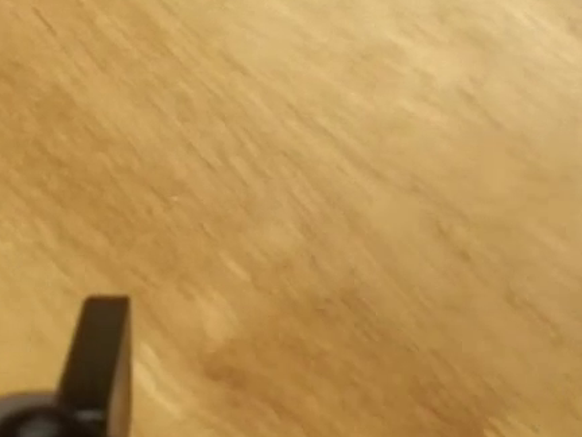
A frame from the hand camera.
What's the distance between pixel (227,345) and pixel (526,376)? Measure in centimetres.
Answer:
~6.6 cm
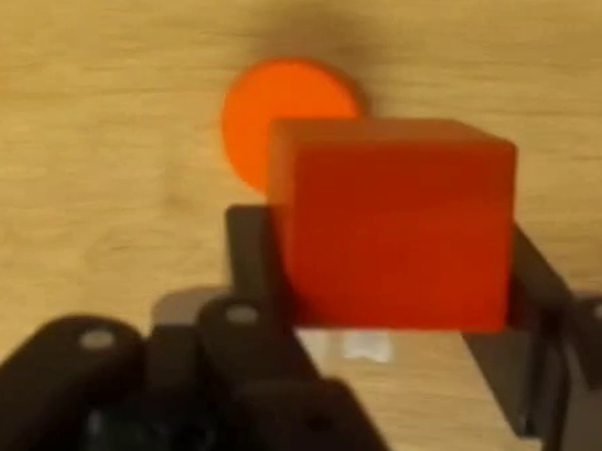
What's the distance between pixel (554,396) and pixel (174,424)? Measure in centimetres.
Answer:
~5.3 cm
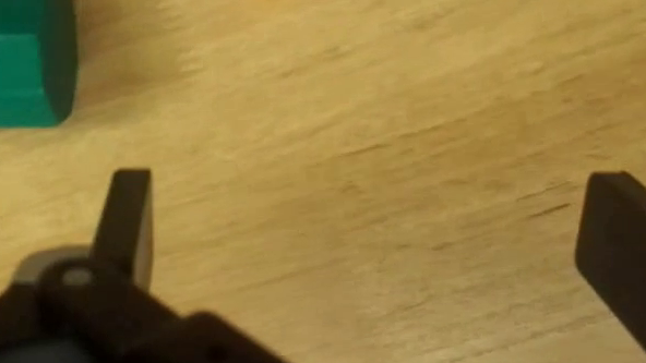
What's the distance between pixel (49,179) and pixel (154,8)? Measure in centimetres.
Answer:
~6.0 cm
